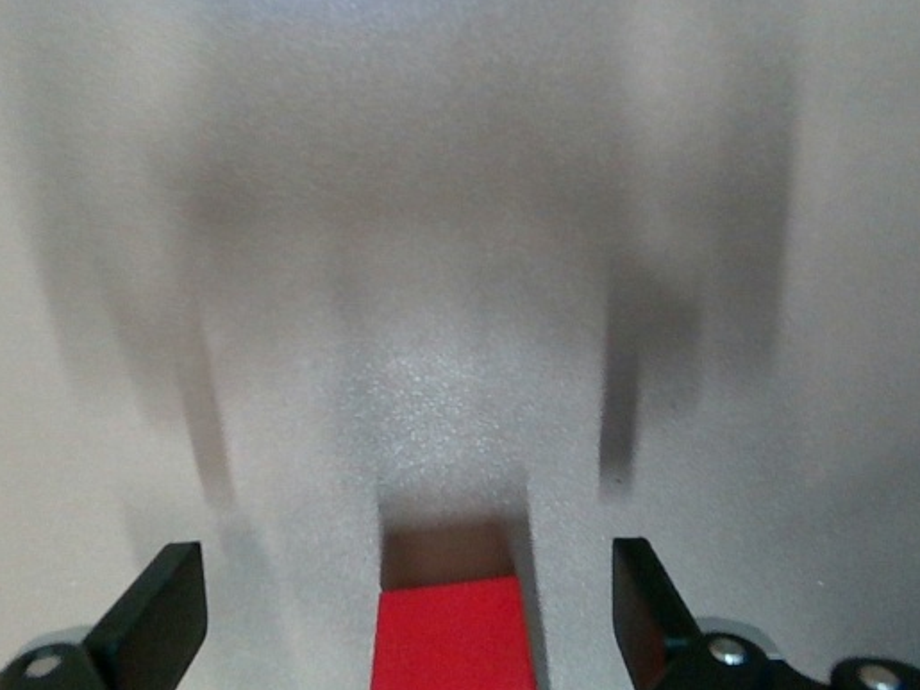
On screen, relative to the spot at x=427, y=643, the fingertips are higher.
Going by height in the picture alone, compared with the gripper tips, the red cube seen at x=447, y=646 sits lower.
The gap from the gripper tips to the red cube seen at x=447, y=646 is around 2.3 cm.
